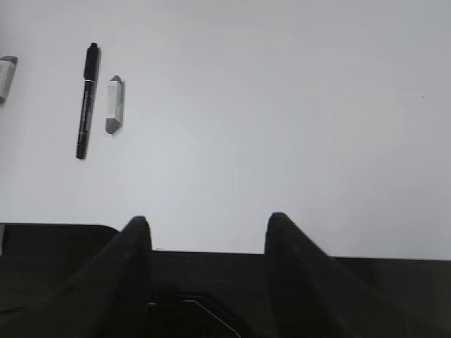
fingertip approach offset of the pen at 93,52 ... 34 cm
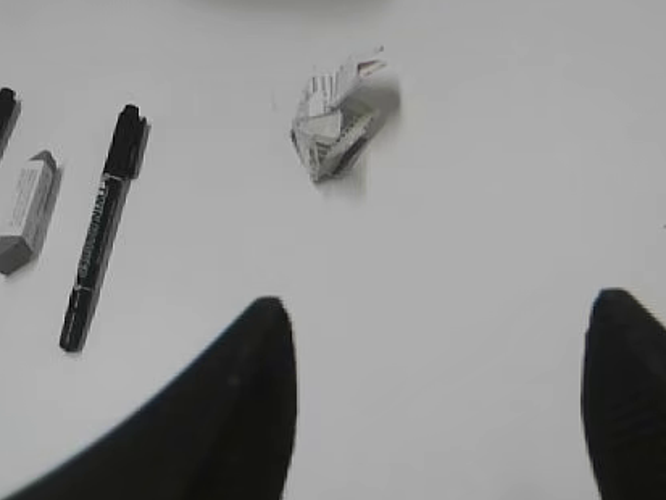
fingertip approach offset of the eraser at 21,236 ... 23 cm
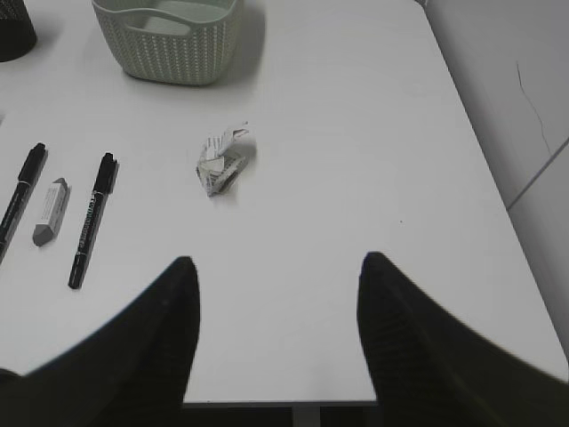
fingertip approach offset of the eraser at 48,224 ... 23 cm
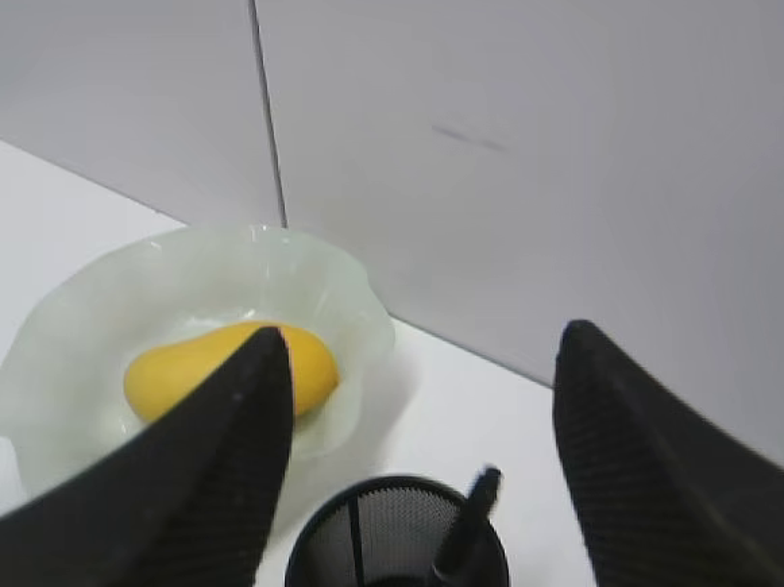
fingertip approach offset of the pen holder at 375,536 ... 11 cm
